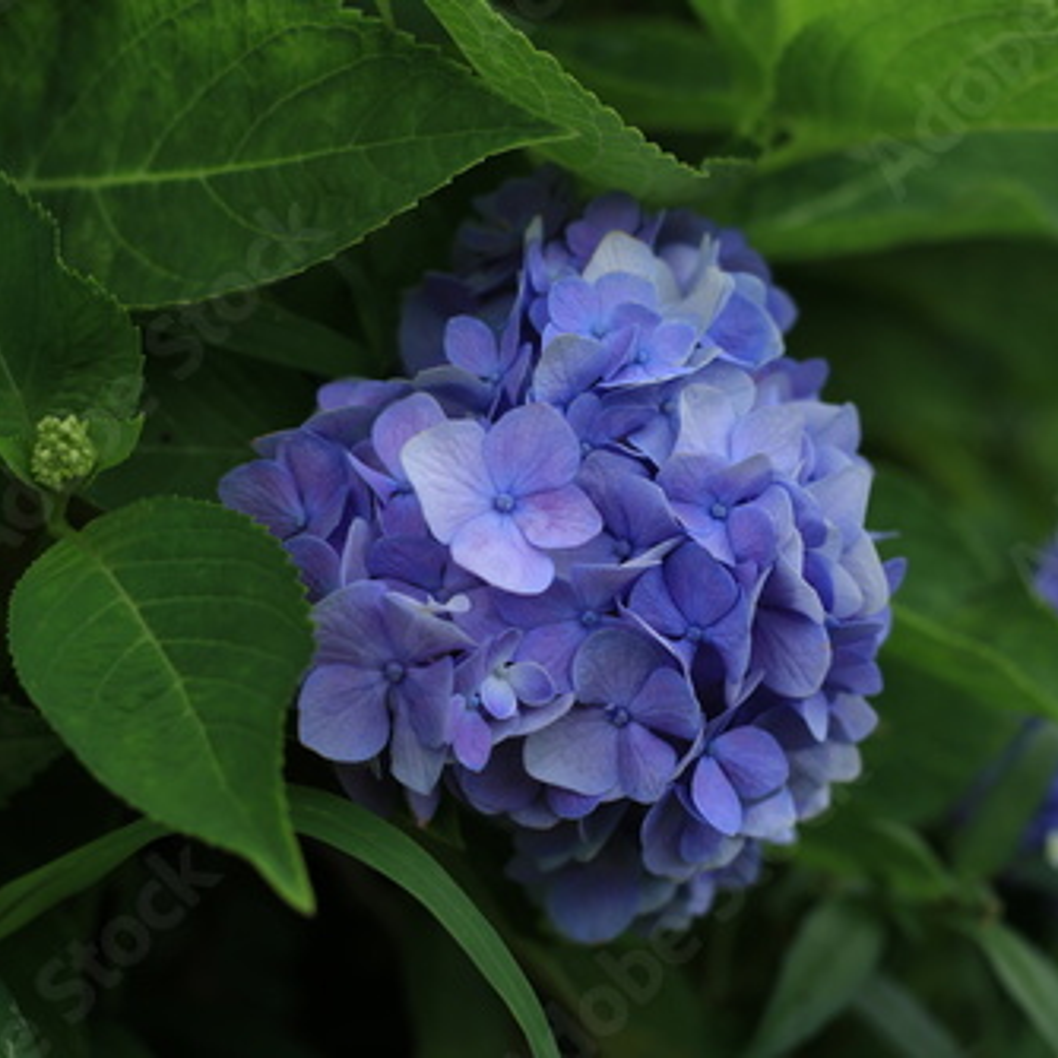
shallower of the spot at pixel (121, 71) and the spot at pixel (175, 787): The spot at pixel (175, 787)
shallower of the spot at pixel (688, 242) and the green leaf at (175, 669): The green leaf at (175, 669)
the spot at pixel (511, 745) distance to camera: 23.0 inches
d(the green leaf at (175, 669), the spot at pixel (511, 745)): 3.2 inches
